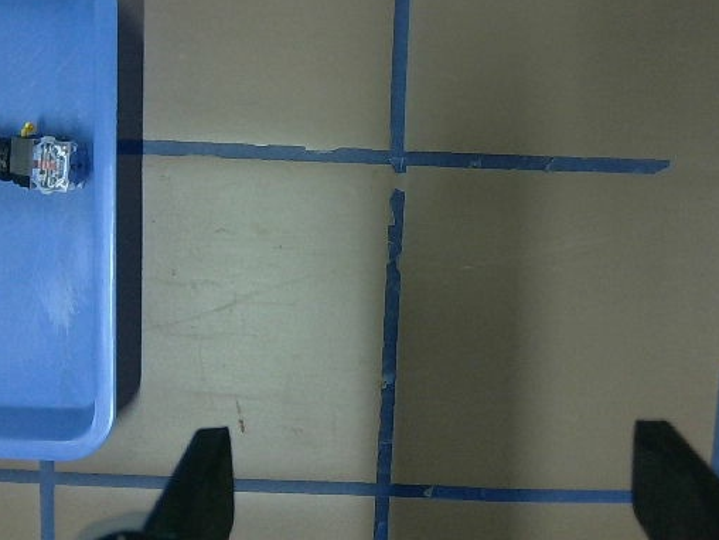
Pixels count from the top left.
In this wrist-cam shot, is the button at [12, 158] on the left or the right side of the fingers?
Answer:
left
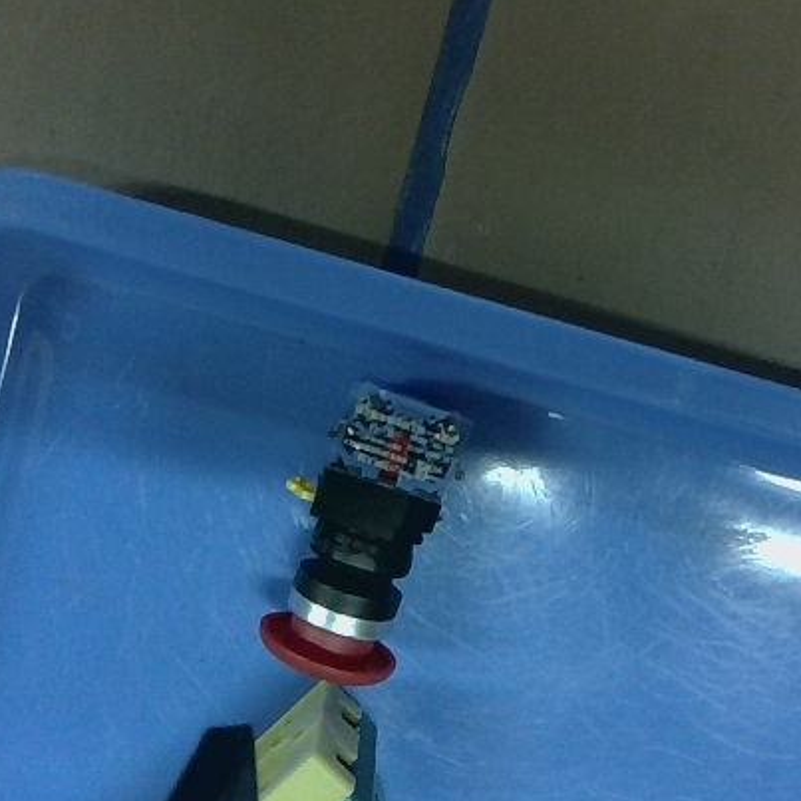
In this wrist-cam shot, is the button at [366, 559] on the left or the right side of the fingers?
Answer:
left
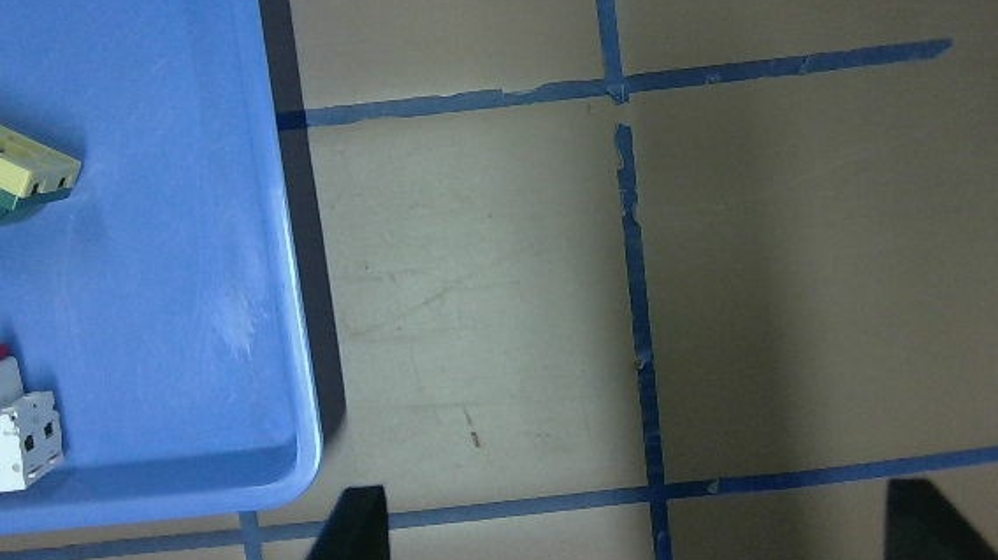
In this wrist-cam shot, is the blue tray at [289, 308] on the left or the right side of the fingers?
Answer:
left
